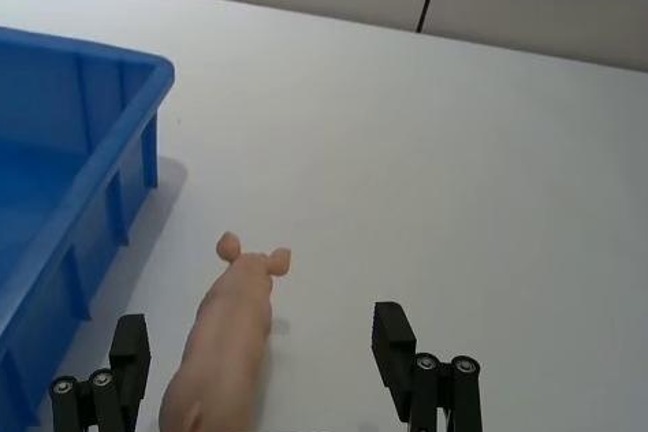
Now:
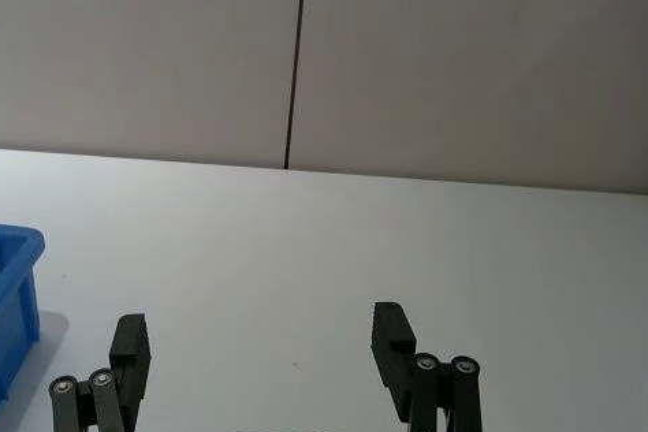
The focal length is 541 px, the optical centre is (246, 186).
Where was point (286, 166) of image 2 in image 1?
[420, 28]
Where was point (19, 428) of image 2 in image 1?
[140, 278]
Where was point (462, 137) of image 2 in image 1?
out of view
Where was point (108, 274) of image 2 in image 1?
[226, 125]
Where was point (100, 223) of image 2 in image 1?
[213, 69]
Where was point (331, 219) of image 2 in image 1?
[475, 96]
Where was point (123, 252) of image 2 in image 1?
[241, 103]
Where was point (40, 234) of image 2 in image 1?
[170, 65]
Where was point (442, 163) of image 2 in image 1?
[612, 47]
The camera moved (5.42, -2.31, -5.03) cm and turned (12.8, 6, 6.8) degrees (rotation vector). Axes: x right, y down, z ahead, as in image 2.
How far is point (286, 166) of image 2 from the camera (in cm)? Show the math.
In image 1: (420, 28)
Lens distortion: small
Without the rotation = (420, 28) rotated by (-12.8, -6, -6.8) degrees = (342, 141)
Shift in x = 342 - 286 = 56 px
Pixels from centre = 342 - 246 = 96 px
Depth = (focal length * move right - pixels from centre * move ahead) / shift = (541 * 5.42 - 96 * (-5.03)) / 56 = (2932.22 - (-482.88)) / 56 = 3415.1 / 56 = 61.0 cm
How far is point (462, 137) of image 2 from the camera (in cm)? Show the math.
In image 1: out of view, so can't triangulate
Depth: about 56.6 cm
